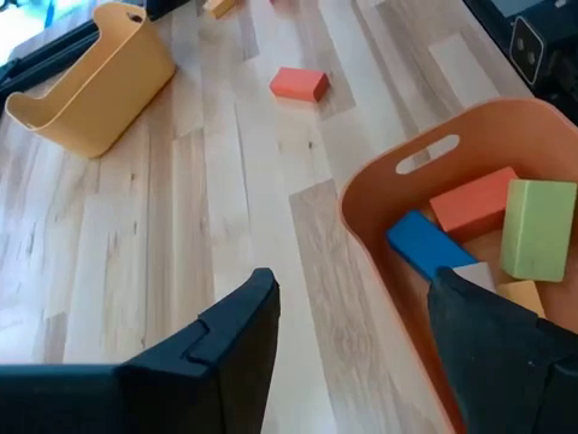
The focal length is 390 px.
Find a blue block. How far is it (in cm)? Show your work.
Location: (418, 240)
Edge pixels: (413, 267), (444, 232)
Apparent size = √((444 - 413)² + (267 - 232)²) = 47 px
Physical size ≈ 3.2 cm
Distance from the camera = focal length · physical size / apparent size = 390 · 3.2 / 47 = 26.6 cm
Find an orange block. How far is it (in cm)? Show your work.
Location: (470, 209)
Edge pixels: (470, 182), (490, 229)
Apparent size = √((490 - 470)² + (229 - 182)²) = 51 px
Physical size ≈ 3.6 cm
Distance from the camera = focal length · physical size / apparent size = 390 · 3.6 / 51 = 27.5 cm
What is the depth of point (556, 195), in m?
0.23
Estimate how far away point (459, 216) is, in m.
0.27
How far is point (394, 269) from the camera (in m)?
0.29
